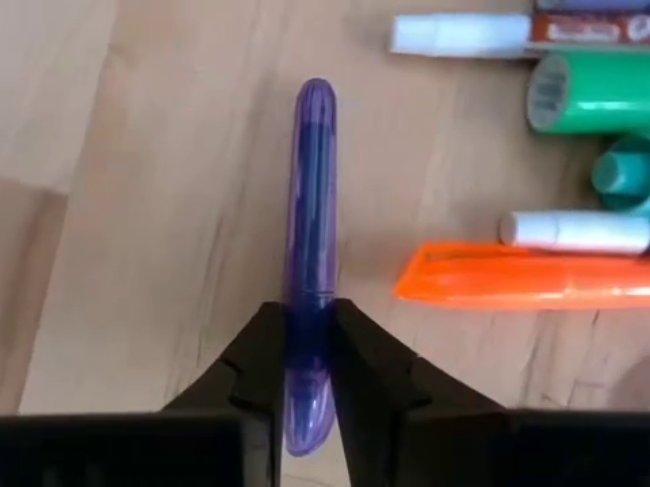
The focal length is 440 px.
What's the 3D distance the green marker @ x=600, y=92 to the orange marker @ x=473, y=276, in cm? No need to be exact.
4 cm
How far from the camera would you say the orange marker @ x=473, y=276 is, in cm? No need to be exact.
9 cm
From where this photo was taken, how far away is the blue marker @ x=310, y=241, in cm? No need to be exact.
9 cm
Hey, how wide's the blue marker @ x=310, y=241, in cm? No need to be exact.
1 cm
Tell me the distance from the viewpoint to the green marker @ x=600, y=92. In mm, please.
86 mm
